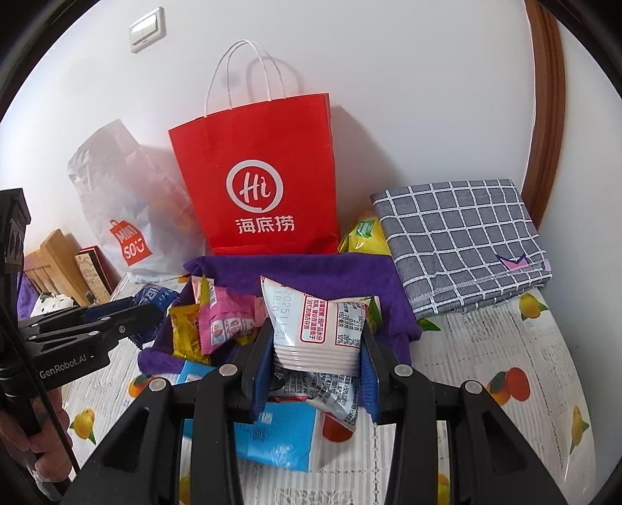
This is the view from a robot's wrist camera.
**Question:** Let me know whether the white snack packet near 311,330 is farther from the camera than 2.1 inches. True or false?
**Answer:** true

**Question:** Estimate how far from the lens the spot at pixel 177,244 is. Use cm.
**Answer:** 37.3 centimeters

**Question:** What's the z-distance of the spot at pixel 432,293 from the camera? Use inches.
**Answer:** 11.6 inches

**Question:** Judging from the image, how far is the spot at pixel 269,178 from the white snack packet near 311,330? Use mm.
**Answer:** 260 millimeters

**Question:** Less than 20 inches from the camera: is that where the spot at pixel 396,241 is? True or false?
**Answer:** true

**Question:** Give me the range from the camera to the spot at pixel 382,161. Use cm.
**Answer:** 39.7 centimeters

